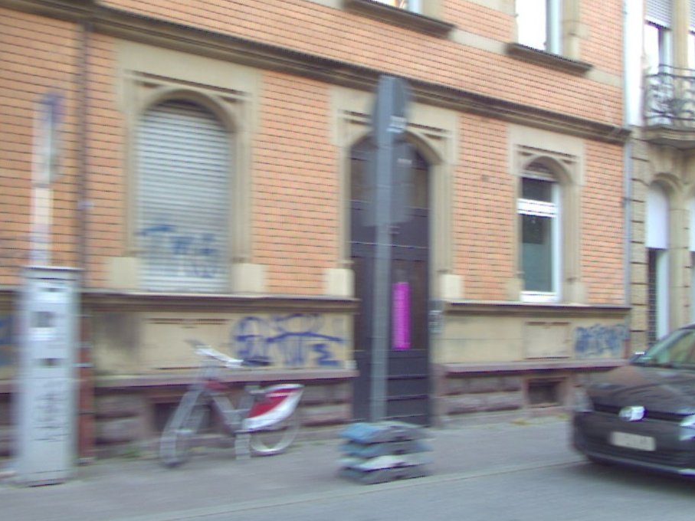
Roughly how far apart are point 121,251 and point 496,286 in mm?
5403

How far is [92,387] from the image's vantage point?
690 centimetres

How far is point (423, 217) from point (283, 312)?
262 cm

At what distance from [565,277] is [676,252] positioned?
117 inches

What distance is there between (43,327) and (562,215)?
8.09m

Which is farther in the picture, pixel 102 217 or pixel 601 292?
pixel 601 292

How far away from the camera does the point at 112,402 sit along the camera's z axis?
699cm

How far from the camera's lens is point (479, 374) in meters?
10.2

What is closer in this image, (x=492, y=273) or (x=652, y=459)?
(x=652, y=459)

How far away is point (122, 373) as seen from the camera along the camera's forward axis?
23.4 feet

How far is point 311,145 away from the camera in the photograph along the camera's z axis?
28.6 feet

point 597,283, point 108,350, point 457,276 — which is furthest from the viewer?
point 597,283

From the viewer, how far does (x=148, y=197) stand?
761cm

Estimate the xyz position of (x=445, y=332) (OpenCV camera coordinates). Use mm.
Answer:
(1240, 893, 9918)

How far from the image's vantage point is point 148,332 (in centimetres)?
735

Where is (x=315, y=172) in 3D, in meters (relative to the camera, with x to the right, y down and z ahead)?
(-0.39, -0.96, 8.72)

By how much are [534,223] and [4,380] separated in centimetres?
823

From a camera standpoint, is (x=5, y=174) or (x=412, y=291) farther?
(x=412, y=291)

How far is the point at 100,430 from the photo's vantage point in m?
6.93

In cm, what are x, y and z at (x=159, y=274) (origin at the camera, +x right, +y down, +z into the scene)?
(-196, 14, 768)

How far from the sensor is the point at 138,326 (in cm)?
727

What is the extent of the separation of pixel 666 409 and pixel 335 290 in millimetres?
3662

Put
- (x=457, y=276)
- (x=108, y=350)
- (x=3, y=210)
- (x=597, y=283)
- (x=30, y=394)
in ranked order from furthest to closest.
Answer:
(x=597, y=283) > (x=457, y=276) > (x=108, y=350) > (x=3, y=210) > (x=30, y=394)
